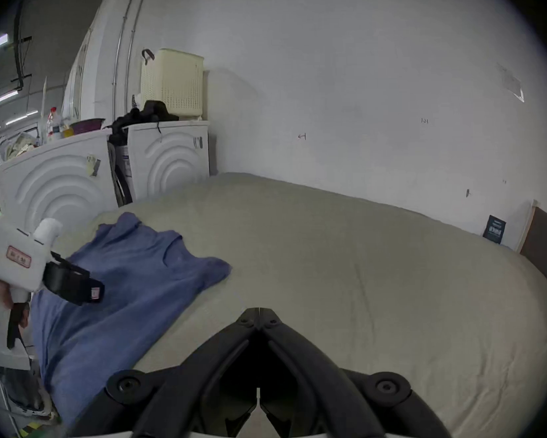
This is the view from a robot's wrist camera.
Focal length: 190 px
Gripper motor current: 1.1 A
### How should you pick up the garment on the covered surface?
Pinch the fabric gently at an edge or shoulder and lift it slowly so it doesn't snag or bunch up.

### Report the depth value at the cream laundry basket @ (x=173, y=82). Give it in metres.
0.817 metres

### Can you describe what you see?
A blue shirt lies on a large surface covered in greenish-beige cloth, with a robot gripper reaching in from the left, two white appliances behind it and a pale wall in the background.

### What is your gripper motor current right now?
1.1 A

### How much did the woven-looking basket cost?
I can't tell from the photo.

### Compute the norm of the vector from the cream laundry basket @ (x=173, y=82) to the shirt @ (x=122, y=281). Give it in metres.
1.117 metres

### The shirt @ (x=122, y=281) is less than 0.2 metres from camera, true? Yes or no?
no

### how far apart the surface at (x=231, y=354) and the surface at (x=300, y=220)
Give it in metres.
0.512 metres

